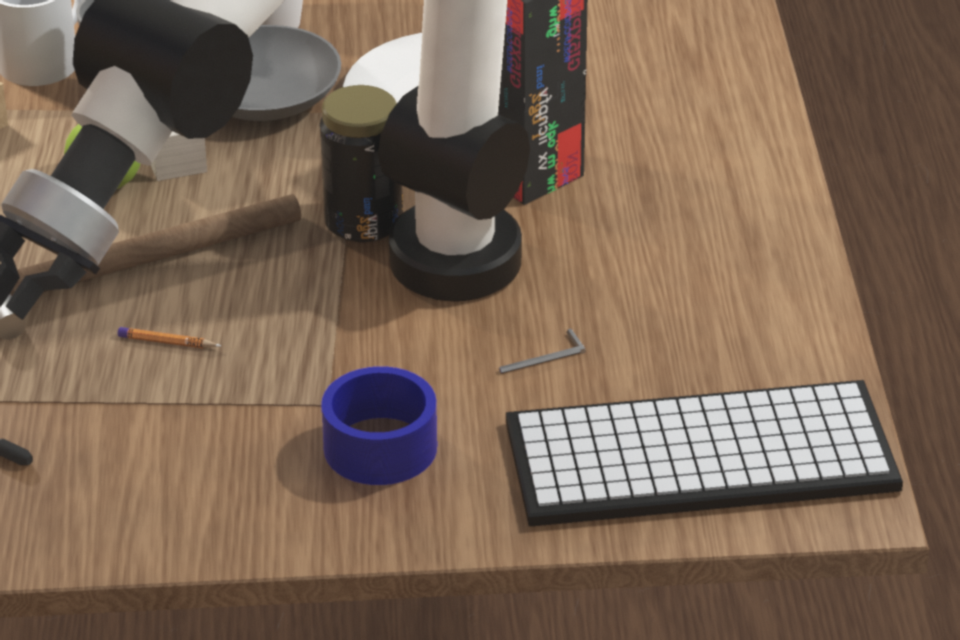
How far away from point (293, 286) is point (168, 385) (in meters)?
0.168

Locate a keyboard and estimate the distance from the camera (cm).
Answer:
[700,452], 227.1 cm

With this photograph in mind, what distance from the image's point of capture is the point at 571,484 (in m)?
2.241

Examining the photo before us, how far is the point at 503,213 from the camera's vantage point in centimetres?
250.1

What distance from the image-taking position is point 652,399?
2329 millimetres

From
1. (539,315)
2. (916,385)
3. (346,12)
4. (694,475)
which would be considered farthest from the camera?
(916,385)

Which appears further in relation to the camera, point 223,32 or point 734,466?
point 734,466

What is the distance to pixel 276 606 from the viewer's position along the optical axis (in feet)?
11.132

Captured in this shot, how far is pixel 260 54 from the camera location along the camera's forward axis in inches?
108.11

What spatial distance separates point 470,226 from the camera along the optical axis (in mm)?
2438

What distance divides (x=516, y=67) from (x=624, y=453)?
15.91 inches

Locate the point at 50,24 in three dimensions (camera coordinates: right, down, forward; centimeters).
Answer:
(-41.0, -28.2, 269.8)

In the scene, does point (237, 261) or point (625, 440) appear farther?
point (237, 261)

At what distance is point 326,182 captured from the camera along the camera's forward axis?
2499 mm

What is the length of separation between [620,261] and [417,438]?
338 millimetres

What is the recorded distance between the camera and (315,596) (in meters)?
2.195

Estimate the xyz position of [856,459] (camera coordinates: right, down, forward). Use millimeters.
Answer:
(302, 112, 2266)

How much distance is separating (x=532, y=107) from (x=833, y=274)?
0.998ft
